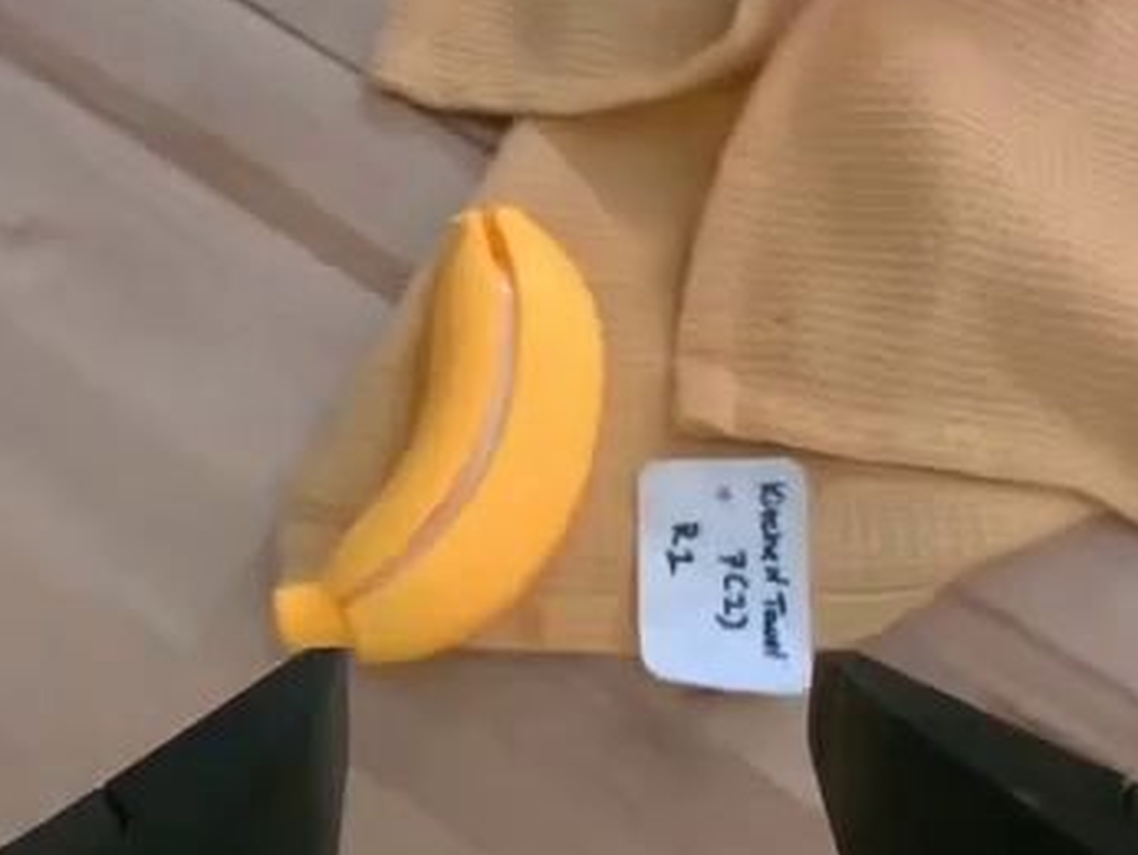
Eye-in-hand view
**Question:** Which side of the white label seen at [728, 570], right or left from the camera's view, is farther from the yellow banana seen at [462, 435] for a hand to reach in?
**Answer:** right

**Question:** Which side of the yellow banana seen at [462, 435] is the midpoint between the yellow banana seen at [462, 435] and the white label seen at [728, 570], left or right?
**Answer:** right

